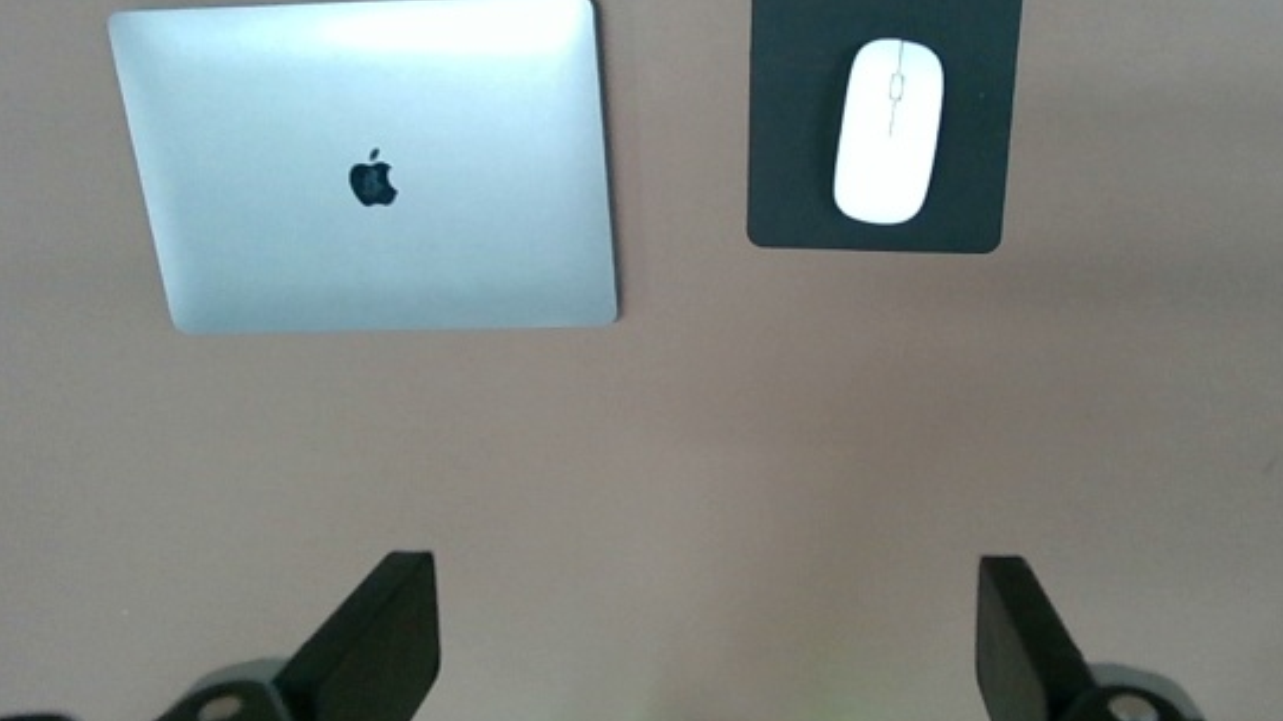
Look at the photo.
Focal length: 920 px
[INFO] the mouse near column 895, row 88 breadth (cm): 6
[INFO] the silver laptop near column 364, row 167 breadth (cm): 21
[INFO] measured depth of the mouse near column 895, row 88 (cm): 55
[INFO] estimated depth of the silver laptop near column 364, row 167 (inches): 23
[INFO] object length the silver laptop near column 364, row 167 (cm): 31
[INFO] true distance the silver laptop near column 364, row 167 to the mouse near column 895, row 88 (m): 0.34
